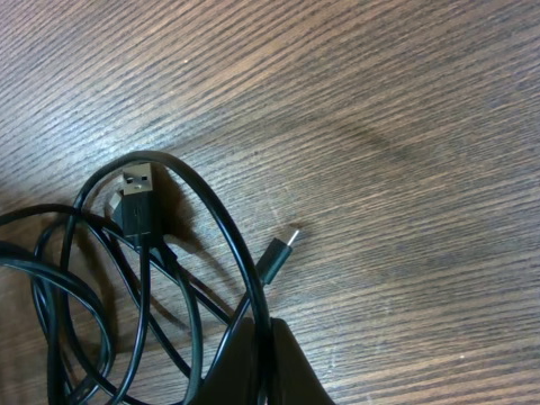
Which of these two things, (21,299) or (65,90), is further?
(21,299)

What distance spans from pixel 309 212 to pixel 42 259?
5.21 inches

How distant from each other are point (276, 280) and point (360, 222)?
40mm

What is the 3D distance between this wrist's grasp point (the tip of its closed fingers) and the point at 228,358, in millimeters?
26

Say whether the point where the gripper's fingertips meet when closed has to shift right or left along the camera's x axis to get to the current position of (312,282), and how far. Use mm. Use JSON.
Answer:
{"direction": "right", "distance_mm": 18}

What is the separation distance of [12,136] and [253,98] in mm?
120

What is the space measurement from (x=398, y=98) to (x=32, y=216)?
170 millimetres

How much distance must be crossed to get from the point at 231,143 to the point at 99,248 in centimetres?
8.0

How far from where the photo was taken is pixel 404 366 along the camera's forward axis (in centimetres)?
13.7

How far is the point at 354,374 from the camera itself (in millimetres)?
143

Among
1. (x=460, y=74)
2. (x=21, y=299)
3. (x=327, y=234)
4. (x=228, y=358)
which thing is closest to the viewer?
(x=228, y=358)

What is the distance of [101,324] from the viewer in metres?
0.166

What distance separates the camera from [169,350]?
161 mm

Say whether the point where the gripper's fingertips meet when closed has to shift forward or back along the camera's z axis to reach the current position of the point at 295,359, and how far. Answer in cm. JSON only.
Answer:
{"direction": "back", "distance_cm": 2.5}

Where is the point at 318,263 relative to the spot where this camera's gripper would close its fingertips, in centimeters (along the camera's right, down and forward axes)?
(2.0, -1.1, 4.3)

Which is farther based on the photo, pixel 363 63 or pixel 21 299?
pixel 21 299

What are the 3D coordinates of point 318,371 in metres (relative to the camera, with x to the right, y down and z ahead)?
(0.020, 0.068, 0.147)

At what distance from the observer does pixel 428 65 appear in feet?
0.381

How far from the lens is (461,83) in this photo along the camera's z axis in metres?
0.114

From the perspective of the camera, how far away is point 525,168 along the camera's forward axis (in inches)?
4.48

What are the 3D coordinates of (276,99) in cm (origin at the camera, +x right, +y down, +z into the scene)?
(0.2, -3.7, 13.1)

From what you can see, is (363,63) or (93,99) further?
(93,99)

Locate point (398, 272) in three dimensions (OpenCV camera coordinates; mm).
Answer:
(46, 25, 131)

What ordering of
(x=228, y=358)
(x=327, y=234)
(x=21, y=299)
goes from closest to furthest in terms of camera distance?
(x=228, y=358), (x=327, y=234), (x=21, y=299)

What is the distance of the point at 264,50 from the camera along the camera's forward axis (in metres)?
0.129

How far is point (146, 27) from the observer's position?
0.458ft

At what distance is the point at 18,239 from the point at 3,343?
65 millimetres
